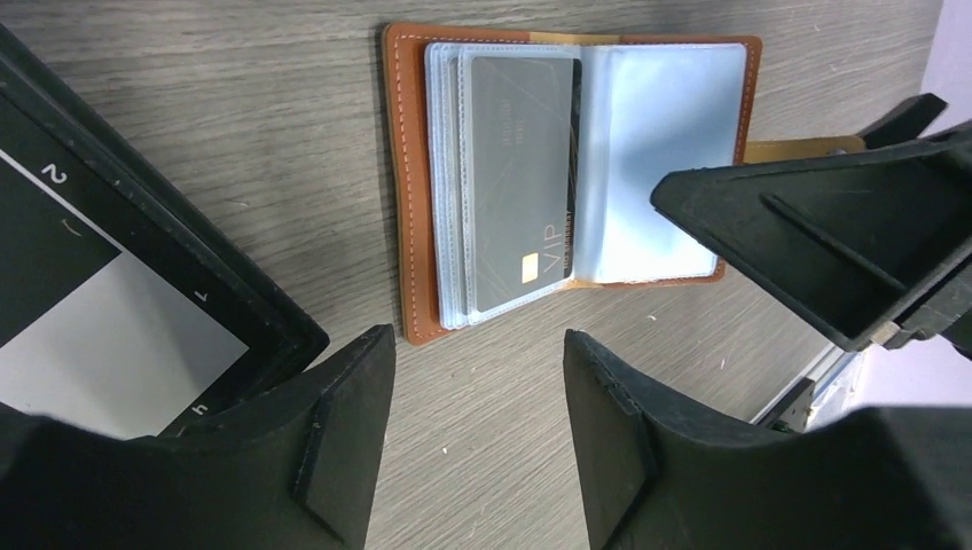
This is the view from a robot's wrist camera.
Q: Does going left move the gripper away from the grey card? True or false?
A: True.
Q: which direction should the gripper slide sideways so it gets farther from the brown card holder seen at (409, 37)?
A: right
